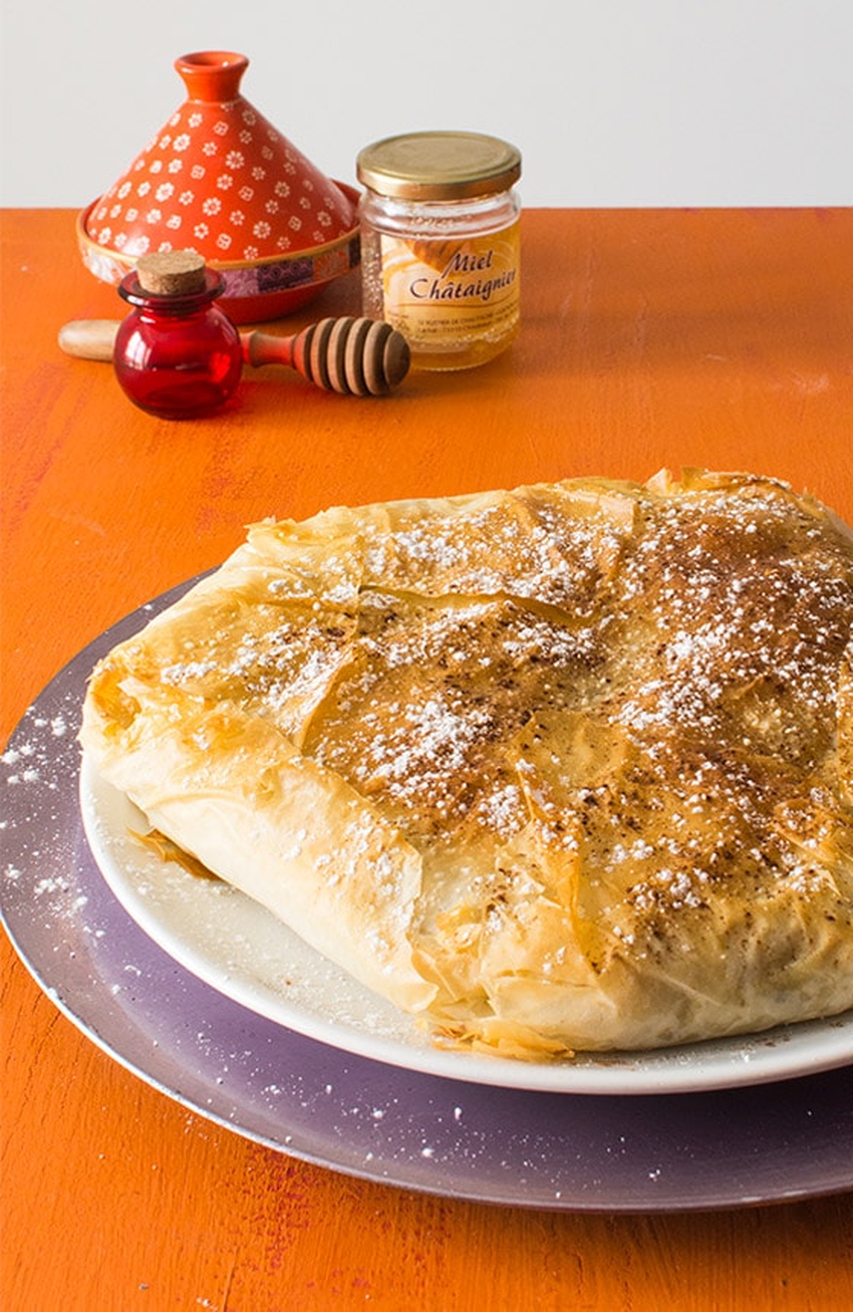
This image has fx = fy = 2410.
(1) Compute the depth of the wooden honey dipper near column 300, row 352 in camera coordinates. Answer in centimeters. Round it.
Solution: 98cm from the camera.
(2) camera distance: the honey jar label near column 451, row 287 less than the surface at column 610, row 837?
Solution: No
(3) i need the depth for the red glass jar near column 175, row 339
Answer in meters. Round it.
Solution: Maybe 0.96m.
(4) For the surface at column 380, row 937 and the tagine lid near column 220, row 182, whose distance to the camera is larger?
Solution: That's the tagine lid near column 220, row 182.
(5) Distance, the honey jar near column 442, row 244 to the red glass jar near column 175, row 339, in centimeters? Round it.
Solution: Around 11cm, point to point.
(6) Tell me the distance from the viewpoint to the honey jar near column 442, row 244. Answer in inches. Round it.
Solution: About 38in.
